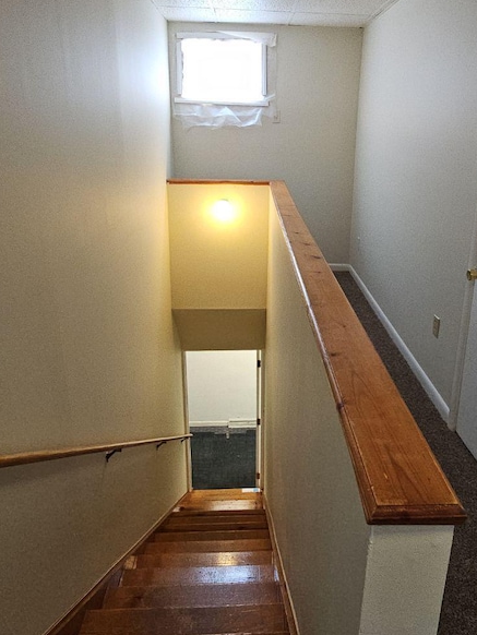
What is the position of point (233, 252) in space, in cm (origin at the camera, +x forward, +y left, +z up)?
(436, 4, 57)

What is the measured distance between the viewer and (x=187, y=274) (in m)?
4.47

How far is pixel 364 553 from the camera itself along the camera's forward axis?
2.78ft

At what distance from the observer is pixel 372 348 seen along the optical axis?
1.26m

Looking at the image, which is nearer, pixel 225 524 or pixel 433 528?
pixel 433 528

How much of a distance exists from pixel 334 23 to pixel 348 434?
4404mm

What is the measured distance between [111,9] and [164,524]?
3.36m

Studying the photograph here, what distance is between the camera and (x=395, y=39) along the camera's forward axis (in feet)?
11.3

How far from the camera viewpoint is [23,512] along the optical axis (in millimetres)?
1656

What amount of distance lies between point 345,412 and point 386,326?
284cm

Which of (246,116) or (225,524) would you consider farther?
(246,116)

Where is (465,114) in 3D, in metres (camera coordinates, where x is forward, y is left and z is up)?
(2.38, -1.12, 1.01)

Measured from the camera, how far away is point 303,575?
1659 millimetres

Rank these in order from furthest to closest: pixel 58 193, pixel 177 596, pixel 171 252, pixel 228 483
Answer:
pixel 228 483 > pixel 171 252 > pixel 177 596 > pixel 58 193

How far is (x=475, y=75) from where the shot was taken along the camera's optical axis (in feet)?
7.40

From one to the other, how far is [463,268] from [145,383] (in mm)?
2078

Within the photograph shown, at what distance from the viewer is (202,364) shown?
663cm

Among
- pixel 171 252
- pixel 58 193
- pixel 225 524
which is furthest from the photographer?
pixel 171 252

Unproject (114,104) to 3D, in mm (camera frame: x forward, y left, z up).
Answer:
(2455, 600, 1039)

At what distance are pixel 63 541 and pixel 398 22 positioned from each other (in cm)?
366

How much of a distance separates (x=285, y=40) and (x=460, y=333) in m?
3.39

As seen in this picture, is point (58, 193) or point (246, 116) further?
point (246, 116)

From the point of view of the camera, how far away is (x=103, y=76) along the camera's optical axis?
2.27 metres
